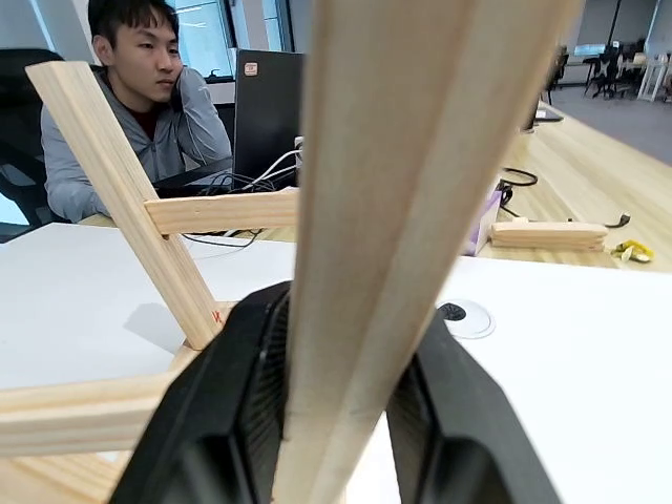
<question>Is the point at <450, 302> in front of the point at <604, 235>, as seen from the camera?</question>
<answer>yes</answer>
<question>distance camera the point at <554, 251>
Report lengths in inches.</question>
<answer>approximately 14 inches</answer>
<question>Which sits further from the lens, the point at <253, 80> or the point at <323, 357>?</question>
<answer>the point at <253, 80></answer>
<question>I want to know how far the point at <434, 139> is from the point at <554, 251>. Report lengths in inches.</question>
<answer>approximately 15 inches</answer>
